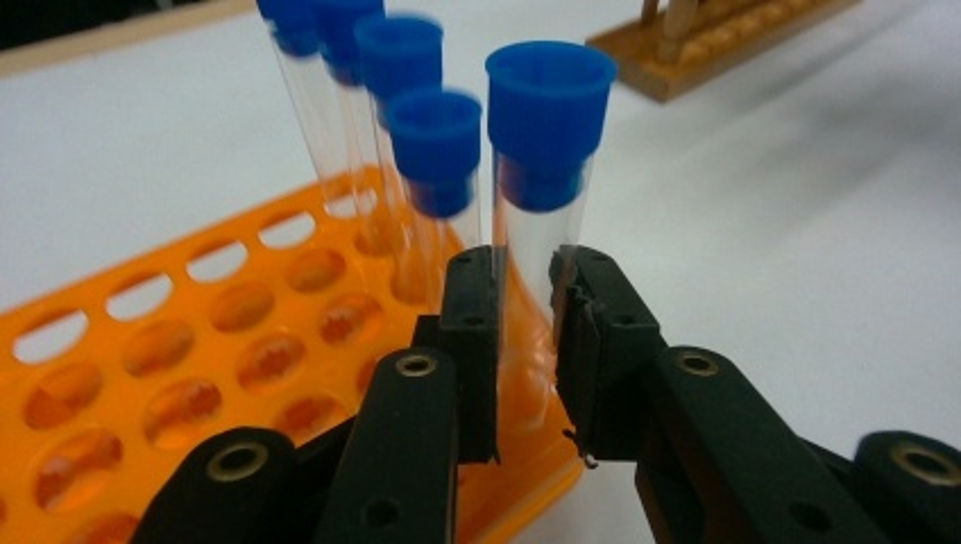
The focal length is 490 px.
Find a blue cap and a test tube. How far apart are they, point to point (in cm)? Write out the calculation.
Blue cap: pixel (431, 114), depth: about 7.3 cm
Test tube: pixel (551, 75), depth: about 6.2 cm
Gap in the image plane: about 1.6 cm
Depth gap = 7.3 - 6.2 = 1.1 cm
Distance = sqrt(gap in the image plane^2 + depth gap^2) = sqrt(1.6^2 + 1.1^2) = 1.9 cm
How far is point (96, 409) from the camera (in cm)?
11.8
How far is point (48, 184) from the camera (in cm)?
24.9
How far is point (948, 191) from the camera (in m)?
0.237
